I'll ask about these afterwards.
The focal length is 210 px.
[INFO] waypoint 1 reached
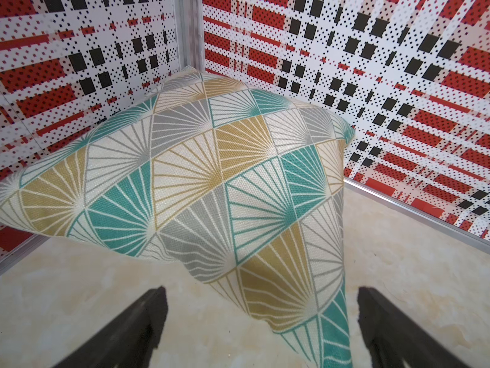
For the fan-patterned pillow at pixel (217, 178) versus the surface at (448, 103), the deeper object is the surface at (448, 103).
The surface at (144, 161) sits 0.225 metres from the camera.
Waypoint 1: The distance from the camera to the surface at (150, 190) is 0.211 metres.
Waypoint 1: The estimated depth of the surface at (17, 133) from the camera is 0.300 metres.
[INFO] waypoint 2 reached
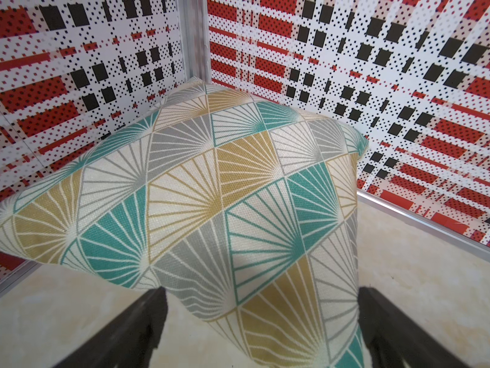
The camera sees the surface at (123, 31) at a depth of 0.342 metres.
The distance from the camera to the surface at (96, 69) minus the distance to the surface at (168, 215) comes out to 0.140 metres.
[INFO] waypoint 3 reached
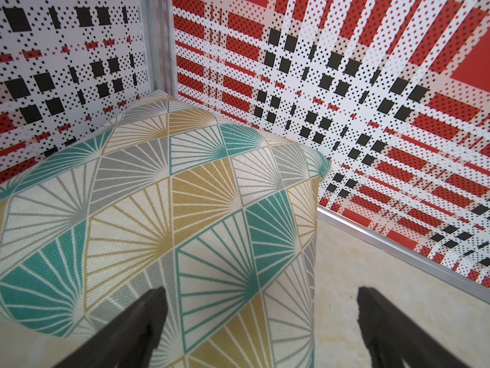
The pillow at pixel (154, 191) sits 0.210 metres from the camera.
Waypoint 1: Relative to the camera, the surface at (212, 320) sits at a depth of 0.279 metres.
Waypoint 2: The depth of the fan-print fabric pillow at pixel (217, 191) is 0.199 metres.
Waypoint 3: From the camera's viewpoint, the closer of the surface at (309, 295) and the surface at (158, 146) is the surface at (309, 295).
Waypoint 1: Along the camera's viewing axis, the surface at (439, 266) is 0.364 metres out.
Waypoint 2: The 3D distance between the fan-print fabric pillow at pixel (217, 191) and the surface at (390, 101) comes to 0.363 metres.
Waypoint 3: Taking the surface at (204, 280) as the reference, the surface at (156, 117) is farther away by 0.140 metres.
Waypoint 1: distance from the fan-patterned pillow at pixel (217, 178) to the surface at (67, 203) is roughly 0.155 metres
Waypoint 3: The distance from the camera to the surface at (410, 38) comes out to 0.275 metres.
